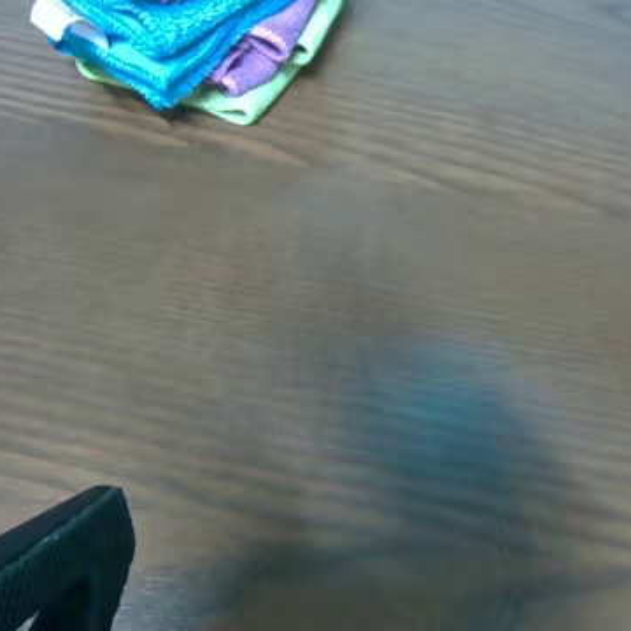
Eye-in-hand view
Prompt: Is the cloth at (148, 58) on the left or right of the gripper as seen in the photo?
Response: left

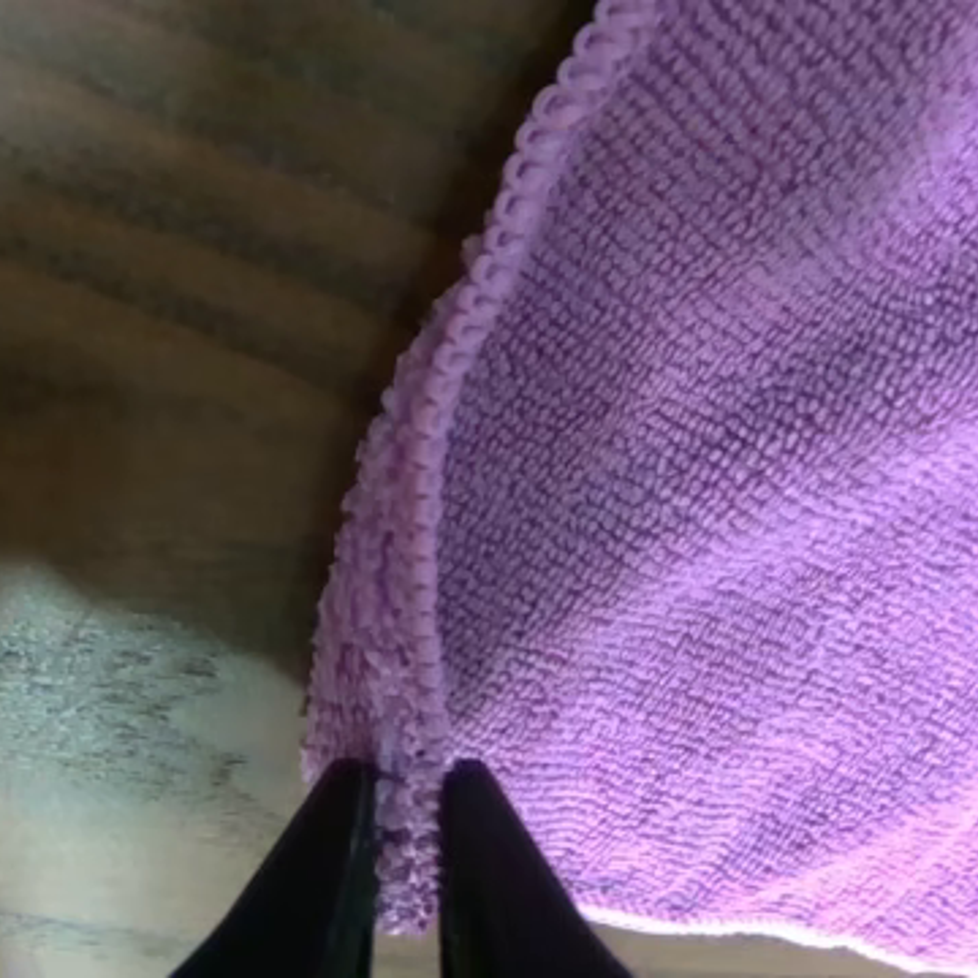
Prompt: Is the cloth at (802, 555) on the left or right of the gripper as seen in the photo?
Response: right

